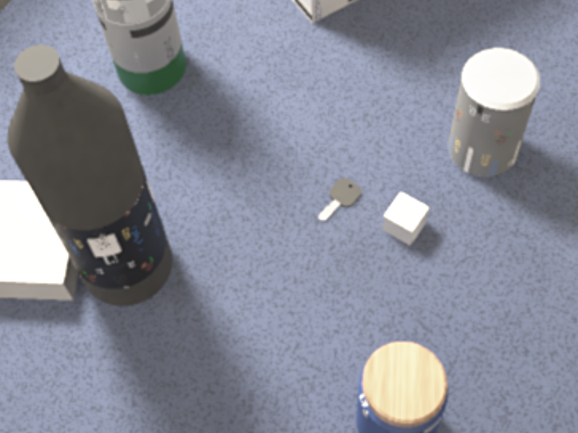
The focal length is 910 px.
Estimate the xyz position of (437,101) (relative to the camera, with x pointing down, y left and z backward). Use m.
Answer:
(-0.118, -0.151, -0.934)

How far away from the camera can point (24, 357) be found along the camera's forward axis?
82.1 centimetres

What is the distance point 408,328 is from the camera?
2.694 feet

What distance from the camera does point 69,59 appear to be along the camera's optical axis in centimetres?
97.9

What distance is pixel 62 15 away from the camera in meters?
1.01

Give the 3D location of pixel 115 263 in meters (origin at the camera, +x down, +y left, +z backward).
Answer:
(0.039, 0.146, -0.761)

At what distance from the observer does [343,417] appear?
2.579 feet

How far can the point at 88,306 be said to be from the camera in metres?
0.84

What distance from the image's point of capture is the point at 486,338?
0.81m

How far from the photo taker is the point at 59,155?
2.047 ft

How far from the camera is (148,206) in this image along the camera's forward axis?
2.446 ft
